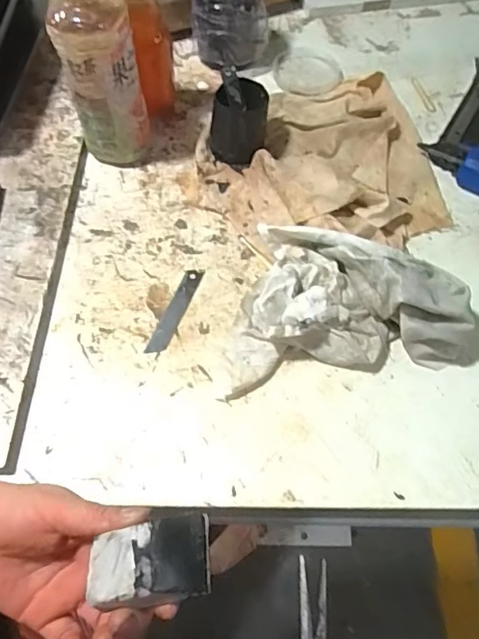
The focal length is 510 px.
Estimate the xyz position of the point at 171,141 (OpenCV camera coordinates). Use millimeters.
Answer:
(-78, -206, 592)

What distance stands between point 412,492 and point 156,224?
348 mm

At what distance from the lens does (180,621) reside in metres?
1.074

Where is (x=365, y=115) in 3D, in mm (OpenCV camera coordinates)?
(144, -233, 585)

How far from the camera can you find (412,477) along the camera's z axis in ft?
1.366

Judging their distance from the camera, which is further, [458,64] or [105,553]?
[458,64]

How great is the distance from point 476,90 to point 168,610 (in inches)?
25.31

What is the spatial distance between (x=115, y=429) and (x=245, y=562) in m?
0.891

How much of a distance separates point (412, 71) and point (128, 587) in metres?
0.681

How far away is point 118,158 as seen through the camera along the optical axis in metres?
0.554

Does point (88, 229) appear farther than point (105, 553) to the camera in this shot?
Yes

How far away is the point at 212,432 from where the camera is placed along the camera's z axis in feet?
1.400

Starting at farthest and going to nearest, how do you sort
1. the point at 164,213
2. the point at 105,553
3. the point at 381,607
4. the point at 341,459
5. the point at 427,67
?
1. the point at 381,607
2. the point at 427,67
3. the point at 164,213
4. the point at 341,459
5. the point at 105,553

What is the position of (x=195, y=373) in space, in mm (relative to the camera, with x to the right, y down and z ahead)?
(-39, 48, 451)

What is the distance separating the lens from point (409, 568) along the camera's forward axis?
3.585ft

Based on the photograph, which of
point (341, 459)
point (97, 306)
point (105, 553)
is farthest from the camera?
point (97, 306)

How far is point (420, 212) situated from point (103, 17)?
1.189 feet

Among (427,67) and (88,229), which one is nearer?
(88,229)

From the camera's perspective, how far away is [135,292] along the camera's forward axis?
1.610ft

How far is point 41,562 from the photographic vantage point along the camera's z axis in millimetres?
303

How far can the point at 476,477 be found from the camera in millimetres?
418

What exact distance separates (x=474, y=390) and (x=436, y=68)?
1.493ft

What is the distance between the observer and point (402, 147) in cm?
59.9
